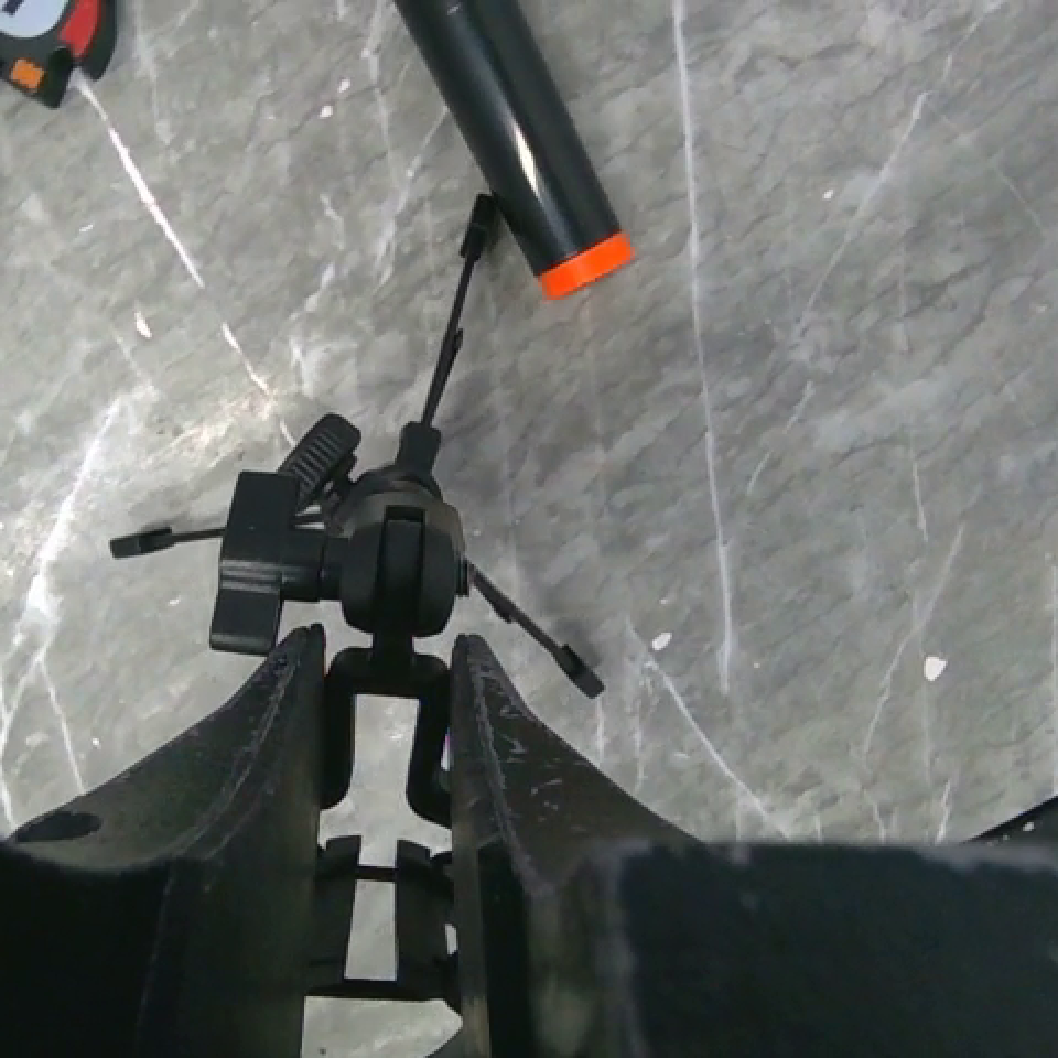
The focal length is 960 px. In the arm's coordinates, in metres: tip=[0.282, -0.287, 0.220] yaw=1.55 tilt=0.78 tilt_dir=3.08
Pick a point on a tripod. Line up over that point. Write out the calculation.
Tripod: at (386, 516)
Spot straight below the gripper: (395, 638)
Error right in the picture ≈ -0.001 m
Error up in the picture ≈ 0.019 m
Picture right, in the arm's axes = (cos(yaw), sin(yaw)) = (cos(1.55), sin(1.55)) = (0.021, 1.000)
Picture up, in the arm's axes = (-sin(yaw), cos(yaw)) = (-1.000, 0.021)
Move = error right × picture right + error up × picture up = -0.001 × (0.021, 1.000) + 0.019 × (-1.000, 0.021) = (-0.019, -0.001) m
Goal = tip + move = (0.282, -0.287) + (-0.019, -0.001) = (0.263, -0.288) m
Length of the move = √((-0.019)² + (-0.001)²) = 0.019 m
Lined up to begin with (within 0.02 m)? 0.019 < 0.02, so yes
